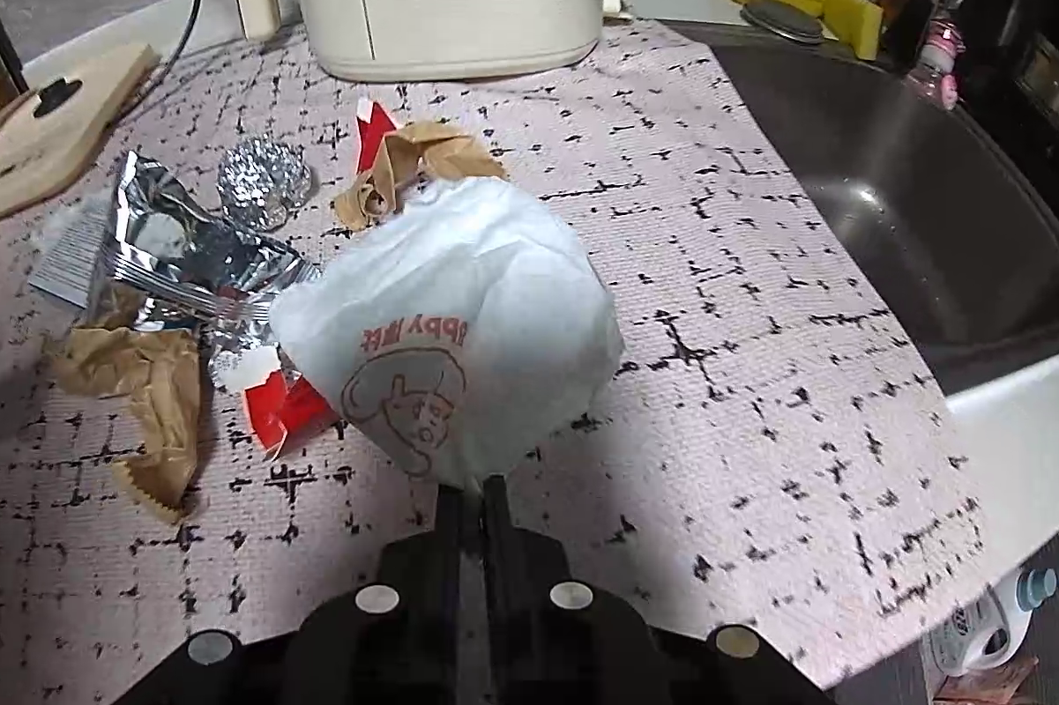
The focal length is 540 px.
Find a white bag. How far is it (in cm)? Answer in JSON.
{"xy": [465, 323], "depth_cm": 12.4}
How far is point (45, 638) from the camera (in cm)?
14.5
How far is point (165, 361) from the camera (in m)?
0.180
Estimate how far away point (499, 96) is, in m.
0.297
